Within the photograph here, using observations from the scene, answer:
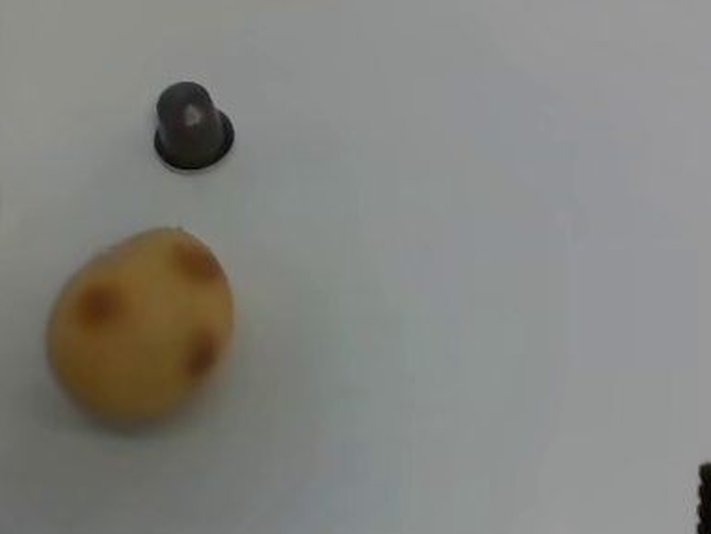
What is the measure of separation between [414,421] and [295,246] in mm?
91

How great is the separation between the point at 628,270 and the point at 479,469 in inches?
4.14

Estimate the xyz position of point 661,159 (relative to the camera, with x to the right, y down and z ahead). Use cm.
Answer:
(12.9, -4.5, 48.3)

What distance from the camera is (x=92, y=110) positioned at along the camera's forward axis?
501 mm

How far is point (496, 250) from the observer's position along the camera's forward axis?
46.6cm

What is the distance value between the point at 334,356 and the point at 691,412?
140 millimetres

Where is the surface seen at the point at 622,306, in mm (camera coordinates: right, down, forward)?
(107, 16, 454)

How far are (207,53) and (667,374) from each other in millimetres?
245

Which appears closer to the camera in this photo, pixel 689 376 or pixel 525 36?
pixel 689 376

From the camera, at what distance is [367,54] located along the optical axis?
20.11 inches

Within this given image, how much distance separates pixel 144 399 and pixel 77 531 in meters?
0.061

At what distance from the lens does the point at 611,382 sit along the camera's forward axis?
0.440 m

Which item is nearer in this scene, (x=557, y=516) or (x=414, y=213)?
(x=557, y=516)

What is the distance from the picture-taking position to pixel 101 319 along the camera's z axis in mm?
396

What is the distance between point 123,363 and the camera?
1.296ft

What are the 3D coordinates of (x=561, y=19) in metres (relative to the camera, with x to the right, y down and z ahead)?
(0.092, -0.110, 0.516)

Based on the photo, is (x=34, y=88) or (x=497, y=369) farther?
(x=34, y=88)

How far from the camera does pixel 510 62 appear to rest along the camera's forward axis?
507 mm

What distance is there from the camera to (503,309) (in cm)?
45.4

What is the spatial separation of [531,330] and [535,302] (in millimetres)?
12

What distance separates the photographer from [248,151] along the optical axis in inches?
19.29
